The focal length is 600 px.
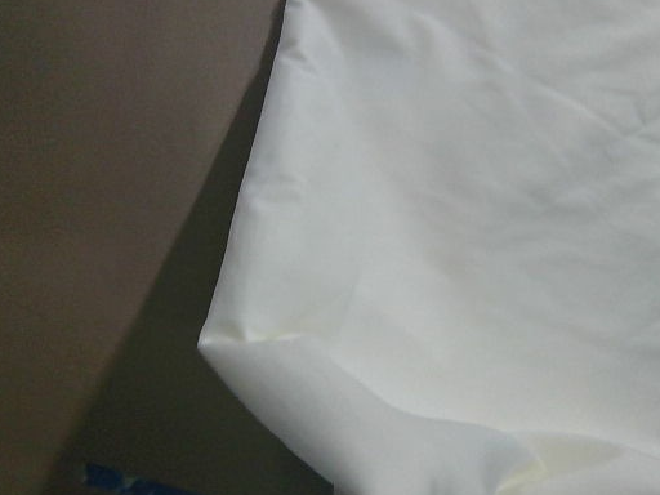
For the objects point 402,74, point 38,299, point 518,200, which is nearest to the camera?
point 38,299

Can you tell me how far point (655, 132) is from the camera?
0.353 m

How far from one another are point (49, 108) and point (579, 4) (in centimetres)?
28.4

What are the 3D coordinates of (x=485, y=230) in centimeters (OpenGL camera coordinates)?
(8.5, 1.0, -32.6)

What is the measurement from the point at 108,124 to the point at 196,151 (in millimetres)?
40

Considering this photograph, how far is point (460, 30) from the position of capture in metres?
0.316

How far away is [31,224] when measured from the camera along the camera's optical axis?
0.893 feet

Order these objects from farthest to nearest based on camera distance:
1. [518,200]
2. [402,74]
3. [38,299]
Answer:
[518,200] → [402,74] → [38,299]

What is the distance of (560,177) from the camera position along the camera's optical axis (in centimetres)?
33.6

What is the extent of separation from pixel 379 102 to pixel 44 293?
0.182 metres

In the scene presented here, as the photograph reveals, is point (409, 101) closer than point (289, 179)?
No

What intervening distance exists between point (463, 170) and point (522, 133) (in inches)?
1.68

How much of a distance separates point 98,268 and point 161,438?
84 mm

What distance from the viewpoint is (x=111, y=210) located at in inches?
10.99

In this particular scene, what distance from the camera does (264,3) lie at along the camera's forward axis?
298 mm

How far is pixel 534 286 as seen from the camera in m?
0.334

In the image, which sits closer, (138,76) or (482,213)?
(138,76)

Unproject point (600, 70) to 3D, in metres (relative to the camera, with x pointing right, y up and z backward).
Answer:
(0.156, 0.102, -0.338)

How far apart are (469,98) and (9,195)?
0.229 m

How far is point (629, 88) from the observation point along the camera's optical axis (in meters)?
0.344

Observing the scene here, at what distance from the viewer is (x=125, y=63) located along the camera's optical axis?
0.284 metres

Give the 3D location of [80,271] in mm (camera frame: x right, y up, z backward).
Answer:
(-112, -11, -276)
